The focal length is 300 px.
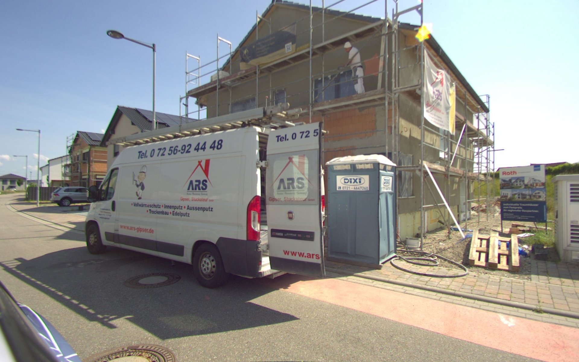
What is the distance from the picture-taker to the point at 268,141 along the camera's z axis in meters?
4.12

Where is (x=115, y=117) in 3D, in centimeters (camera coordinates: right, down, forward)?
(-1364, -492, 2420)

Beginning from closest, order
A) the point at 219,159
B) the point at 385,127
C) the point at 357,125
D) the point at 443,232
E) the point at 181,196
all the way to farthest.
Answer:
the point at 219,159 < the point at 181,196 < the point at 385,127 < the point at 357,125 < the point at 443,232

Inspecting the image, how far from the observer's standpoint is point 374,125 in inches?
373

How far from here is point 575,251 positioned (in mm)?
5901

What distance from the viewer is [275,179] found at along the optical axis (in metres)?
4.00

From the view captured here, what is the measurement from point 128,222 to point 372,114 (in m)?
7.42

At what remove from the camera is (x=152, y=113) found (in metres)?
10.7

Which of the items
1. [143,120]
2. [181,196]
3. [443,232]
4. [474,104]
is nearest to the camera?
[181,196]

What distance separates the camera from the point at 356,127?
32.5ft

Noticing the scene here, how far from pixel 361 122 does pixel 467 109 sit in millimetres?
4865

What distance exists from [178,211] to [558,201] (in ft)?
29.2

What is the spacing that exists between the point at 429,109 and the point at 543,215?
14.0 feet

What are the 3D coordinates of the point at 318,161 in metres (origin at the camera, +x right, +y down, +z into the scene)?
(0.40, -0.21, 3.60)

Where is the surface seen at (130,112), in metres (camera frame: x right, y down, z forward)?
(-12.03, -5.11, 23.41)

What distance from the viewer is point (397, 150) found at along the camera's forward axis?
8.94 metres

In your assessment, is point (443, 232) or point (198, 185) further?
point (443, 232)

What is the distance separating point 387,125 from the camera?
9.20 metres

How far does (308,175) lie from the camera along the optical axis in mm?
3694

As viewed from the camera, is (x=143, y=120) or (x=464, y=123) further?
(x=143, y=120)

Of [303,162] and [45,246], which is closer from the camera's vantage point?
[303,162]

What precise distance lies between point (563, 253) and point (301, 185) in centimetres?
662

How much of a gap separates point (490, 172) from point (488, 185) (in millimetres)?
3495
